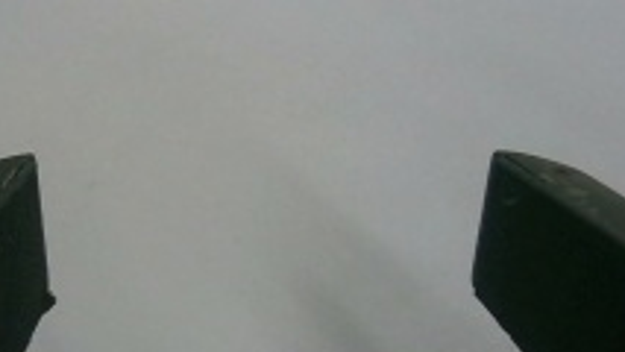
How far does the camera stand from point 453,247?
0.171 metres

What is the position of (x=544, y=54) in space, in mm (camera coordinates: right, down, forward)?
(68, -36, 203)

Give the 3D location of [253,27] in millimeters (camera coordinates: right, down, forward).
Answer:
(-22, -54, 236)

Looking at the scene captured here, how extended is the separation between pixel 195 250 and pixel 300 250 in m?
0.032

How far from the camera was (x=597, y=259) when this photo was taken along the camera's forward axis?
84 millimetres

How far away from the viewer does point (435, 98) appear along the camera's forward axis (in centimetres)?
20.1

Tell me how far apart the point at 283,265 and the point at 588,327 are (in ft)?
0.332

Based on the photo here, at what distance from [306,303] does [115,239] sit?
65 millimetres

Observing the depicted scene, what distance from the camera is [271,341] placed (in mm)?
164

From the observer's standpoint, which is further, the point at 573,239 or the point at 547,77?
the point at 547,77

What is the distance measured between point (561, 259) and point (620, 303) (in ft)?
0.036

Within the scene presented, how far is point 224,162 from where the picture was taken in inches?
7.96

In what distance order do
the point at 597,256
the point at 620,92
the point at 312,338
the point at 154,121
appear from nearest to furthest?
1. the point at 597,256
2. the point at 312,338
3. the point at 620,92
4. the point at 154,121

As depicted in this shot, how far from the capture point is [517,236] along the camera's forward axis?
3.91 inches

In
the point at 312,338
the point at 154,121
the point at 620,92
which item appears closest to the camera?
the point at 312,338

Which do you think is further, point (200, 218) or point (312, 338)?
point (200, 218)

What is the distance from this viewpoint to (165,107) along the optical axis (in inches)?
8.70

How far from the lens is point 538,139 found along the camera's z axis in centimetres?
18.6

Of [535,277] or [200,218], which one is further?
[200,218]

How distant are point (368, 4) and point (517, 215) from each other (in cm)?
14.8

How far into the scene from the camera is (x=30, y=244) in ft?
0.302

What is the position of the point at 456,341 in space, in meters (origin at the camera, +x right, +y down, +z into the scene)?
(0.034, 0.040, 0.156)

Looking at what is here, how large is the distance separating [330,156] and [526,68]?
0.207 feet
